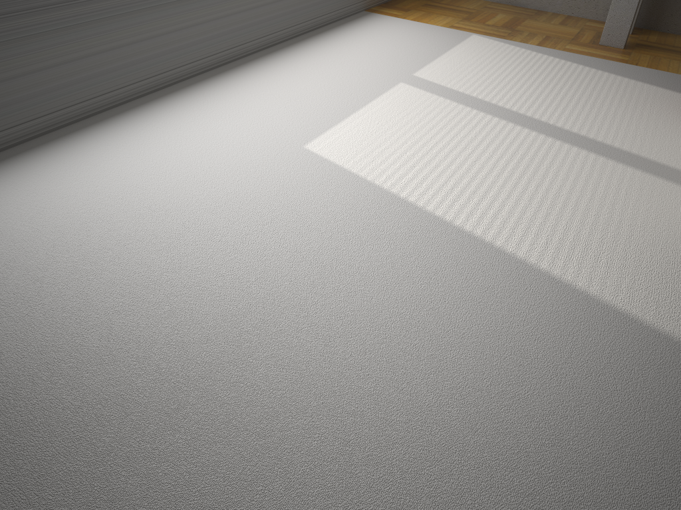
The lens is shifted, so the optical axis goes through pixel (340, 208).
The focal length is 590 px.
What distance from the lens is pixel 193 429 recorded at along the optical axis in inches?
59.8

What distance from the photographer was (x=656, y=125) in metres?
3.54

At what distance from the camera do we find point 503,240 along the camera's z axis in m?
2.36

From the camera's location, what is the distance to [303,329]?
1857 mm

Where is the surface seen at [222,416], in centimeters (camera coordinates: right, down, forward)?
(-31, 55, 156)

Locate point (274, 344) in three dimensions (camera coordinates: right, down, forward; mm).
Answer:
(-200, 418, 1791)

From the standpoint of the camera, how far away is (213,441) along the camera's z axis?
1.49m

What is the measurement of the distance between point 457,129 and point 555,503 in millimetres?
2209

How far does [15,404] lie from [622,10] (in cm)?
506

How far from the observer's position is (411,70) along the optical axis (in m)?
4.11

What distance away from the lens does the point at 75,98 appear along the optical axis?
9.76ft

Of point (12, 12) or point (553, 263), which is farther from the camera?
point (12, 12)

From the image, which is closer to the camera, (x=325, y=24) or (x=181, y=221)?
(x=181, y=221)

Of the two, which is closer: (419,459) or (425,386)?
(419,459)

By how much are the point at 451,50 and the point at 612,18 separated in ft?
4.87

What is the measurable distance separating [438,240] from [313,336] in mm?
738

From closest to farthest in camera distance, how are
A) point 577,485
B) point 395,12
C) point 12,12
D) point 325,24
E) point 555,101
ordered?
point 577,485
point 12,12
point 555,101
point 325,24
point 395,12

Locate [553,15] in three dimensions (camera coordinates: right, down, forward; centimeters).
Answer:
(213, -193, 588)

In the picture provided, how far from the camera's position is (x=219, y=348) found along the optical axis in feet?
5.78

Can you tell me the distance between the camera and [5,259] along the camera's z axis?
2047mm

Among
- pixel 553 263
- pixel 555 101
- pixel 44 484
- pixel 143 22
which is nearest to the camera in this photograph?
pixel 44 484

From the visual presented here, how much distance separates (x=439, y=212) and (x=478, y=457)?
1185 millimetres

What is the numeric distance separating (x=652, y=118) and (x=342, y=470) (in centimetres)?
315
